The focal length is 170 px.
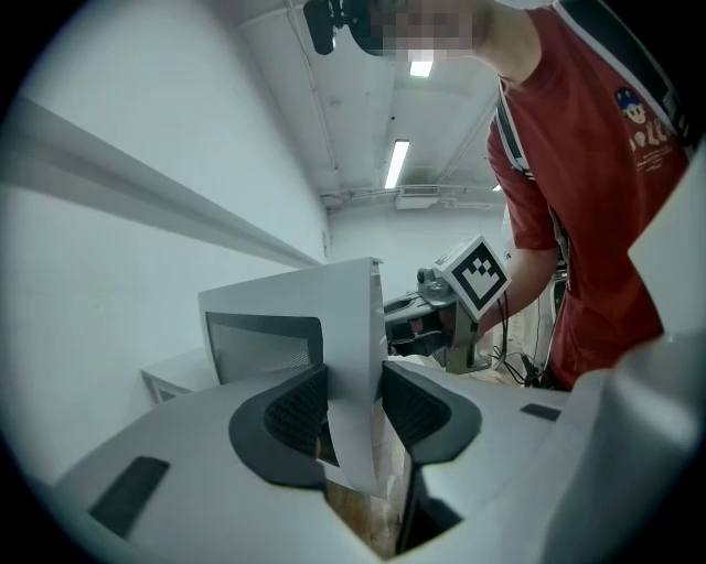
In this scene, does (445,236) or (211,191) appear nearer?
(211,191)

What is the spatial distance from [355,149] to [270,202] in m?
2.096

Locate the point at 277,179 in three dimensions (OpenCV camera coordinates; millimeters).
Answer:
(-757, -1005, 1396)

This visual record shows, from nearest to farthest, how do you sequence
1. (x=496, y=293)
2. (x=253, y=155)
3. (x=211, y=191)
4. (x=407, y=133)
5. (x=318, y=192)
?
(x=496, y=293)
(x=211, y=191)
(x=253, y=155)
(x=407, y=133)
(x=318, y=192)

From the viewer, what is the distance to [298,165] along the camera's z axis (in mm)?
2021

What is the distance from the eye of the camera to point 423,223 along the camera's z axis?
412.5 centimetres

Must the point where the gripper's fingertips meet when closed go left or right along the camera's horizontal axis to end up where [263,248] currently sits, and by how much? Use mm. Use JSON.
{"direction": "left", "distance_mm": 828}

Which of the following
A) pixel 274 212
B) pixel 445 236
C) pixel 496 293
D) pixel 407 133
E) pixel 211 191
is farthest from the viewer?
pixel 445 236

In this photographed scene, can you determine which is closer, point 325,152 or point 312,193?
point 325,152

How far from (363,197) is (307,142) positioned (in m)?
1.993

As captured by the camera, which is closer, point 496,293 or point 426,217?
point 496,293

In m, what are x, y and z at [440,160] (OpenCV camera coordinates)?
(1.760, -2.491, 2.750)

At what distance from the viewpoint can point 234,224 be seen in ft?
3.036

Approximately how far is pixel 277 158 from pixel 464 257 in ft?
6.418

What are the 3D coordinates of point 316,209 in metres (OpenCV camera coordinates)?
(-0.727, -1.345, 2.940)

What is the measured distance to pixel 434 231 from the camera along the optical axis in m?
4.110

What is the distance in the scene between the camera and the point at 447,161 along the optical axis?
276.0cm

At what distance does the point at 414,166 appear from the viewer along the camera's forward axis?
2981 millimetres

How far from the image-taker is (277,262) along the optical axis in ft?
5.296

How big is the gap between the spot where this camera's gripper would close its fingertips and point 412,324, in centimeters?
8.0

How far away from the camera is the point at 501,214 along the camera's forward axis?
3.945m

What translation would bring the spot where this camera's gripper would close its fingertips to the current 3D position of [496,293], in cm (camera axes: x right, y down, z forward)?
(13.2, -4.1, 2.5)

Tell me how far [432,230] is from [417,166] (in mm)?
1732

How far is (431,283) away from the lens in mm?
185

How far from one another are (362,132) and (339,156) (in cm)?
62.4

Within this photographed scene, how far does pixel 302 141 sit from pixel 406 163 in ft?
6.774
